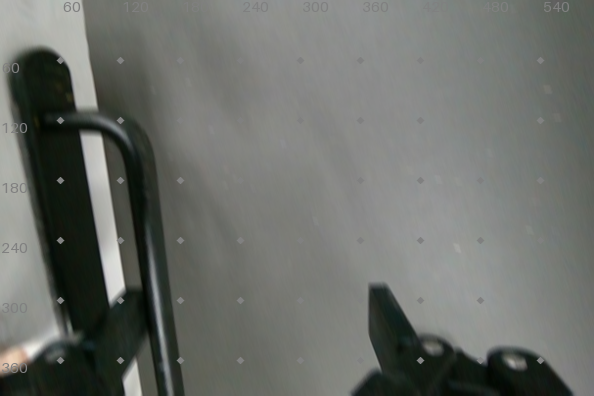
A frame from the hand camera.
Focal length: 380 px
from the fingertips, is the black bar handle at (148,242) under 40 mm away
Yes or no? no
